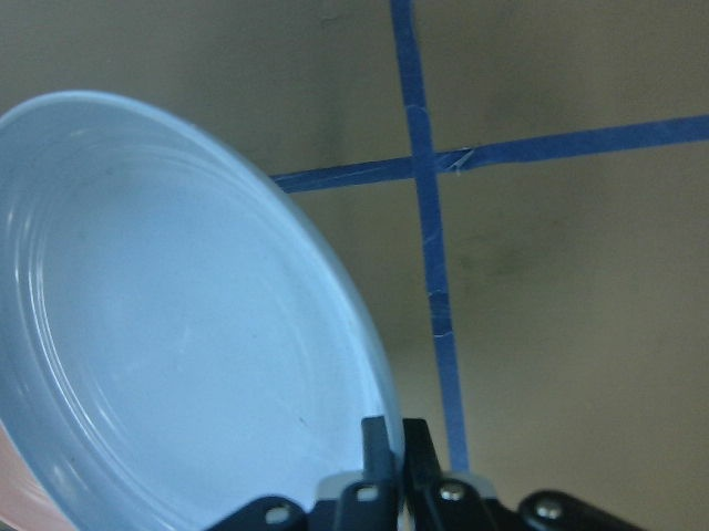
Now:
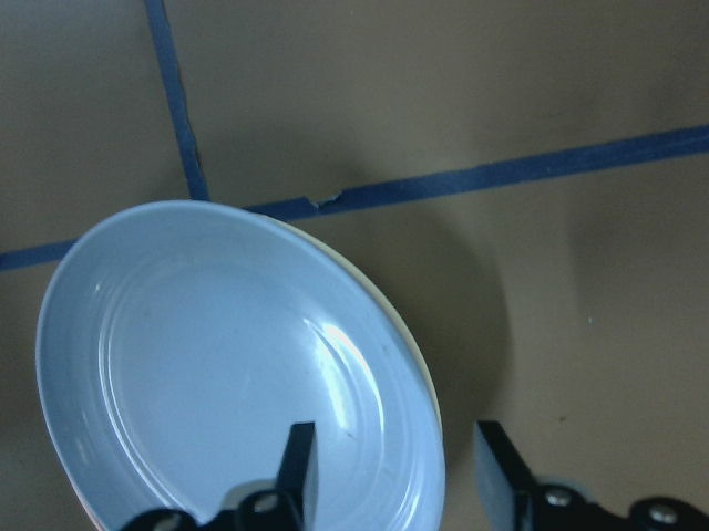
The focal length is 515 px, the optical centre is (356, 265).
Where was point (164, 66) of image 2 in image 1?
out of view
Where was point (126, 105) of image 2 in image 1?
out of view
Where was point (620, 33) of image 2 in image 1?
[288, 90]
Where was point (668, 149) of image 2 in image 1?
[328, 180]
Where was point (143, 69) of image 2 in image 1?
out of view
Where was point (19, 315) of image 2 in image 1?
out of view
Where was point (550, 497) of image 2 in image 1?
on the gripper
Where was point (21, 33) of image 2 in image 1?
out of view
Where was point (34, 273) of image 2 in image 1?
out of view
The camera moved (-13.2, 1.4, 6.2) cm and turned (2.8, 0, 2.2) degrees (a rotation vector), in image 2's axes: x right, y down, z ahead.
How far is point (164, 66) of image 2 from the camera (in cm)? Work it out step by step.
Match in image 1: out of view, so can't triangulate
Depth by eye ~ 23.8 cm
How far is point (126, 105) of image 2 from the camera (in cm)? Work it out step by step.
Match in image 1: out of view, so can't triangulate
Depth by eye ~ 24.8 cm
